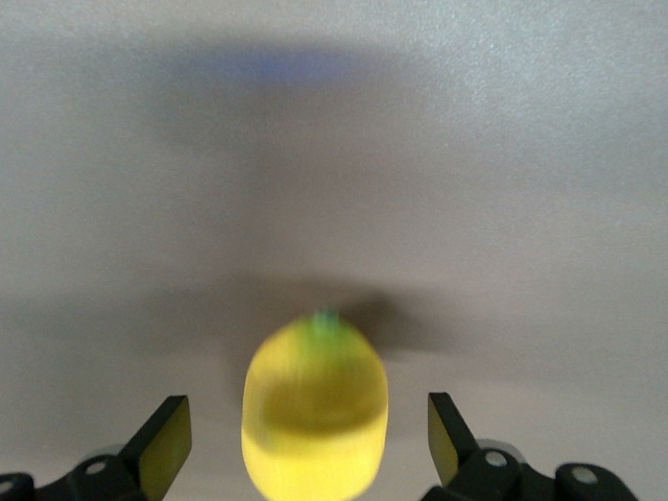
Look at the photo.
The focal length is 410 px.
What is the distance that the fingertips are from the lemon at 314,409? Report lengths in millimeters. 26 mm.
